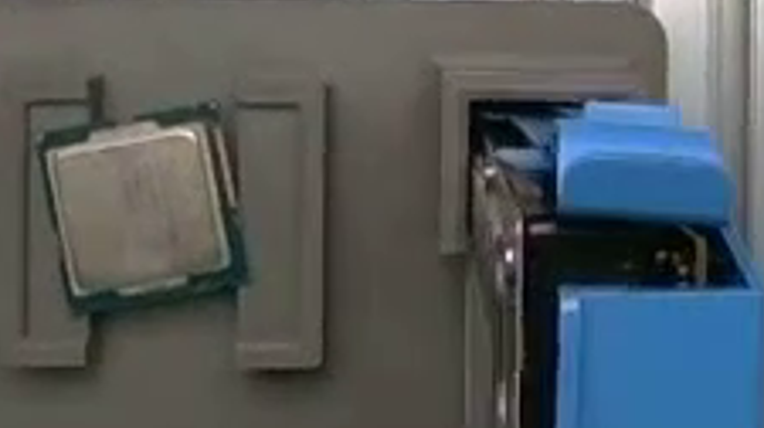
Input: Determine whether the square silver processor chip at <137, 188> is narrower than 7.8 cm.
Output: Yes
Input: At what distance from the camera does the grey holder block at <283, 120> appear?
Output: About 27.3 cm
